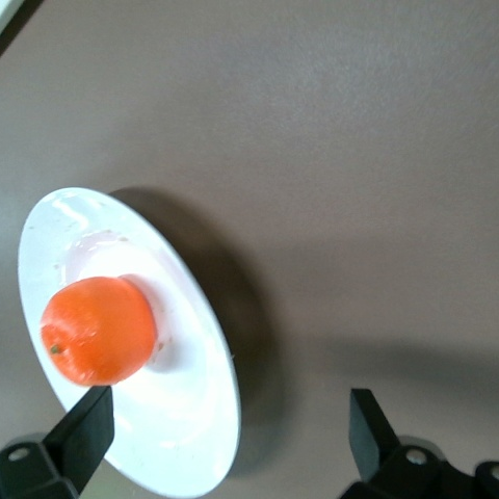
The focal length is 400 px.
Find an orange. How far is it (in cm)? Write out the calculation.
Location: (98, 322)
Opposite edges: (49, 355), (149, 305)
Size in pixels = sqrt((149 - 49)^2 + (355 - 305)^2) = 112 px
Actual size: about 7.0 cm
Depth = focal length * actual size / size in pixels = 400 * 7.0 / 112 = 25.0 cm
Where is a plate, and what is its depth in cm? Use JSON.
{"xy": [177, 408], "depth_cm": 29.1}
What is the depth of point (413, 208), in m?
0.171
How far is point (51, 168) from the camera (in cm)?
31.9
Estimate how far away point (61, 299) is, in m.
0.254
